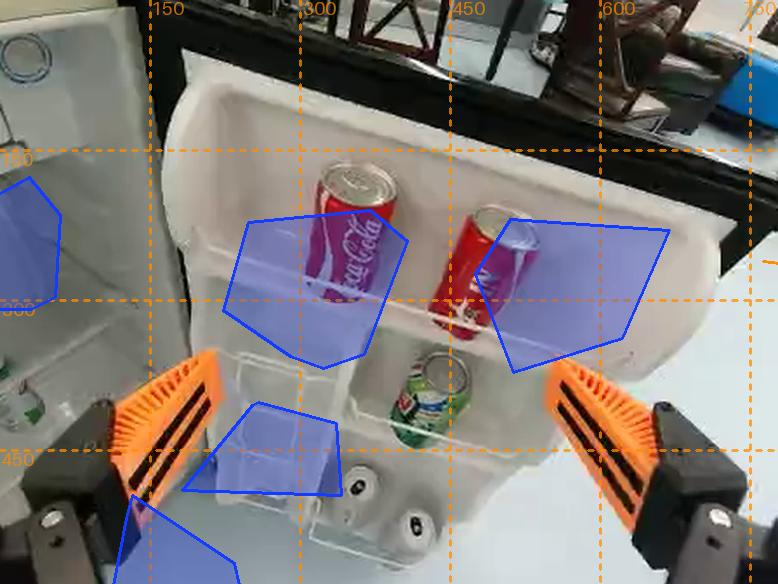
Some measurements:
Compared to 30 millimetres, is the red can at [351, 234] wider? yes
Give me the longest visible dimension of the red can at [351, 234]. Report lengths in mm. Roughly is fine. 108 millimetres
